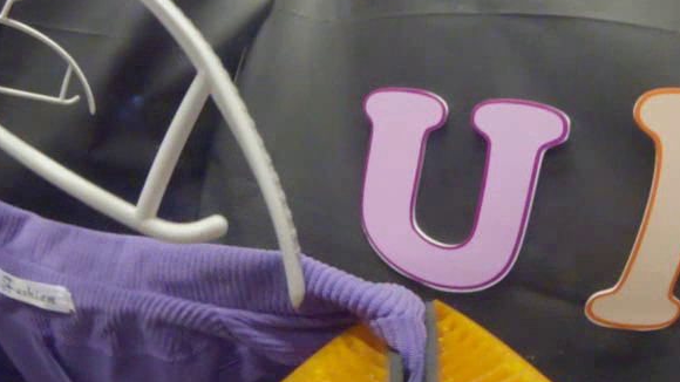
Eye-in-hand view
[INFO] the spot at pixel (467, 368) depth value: 8.9 cm
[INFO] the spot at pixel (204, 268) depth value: 14.3 cm
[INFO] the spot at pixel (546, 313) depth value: 35.5 cm
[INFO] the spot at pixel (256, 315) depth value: 13.6 cm
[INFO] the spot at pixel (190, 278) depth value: 14.4 cm
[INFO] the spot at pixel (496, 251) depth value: 40.1 cm
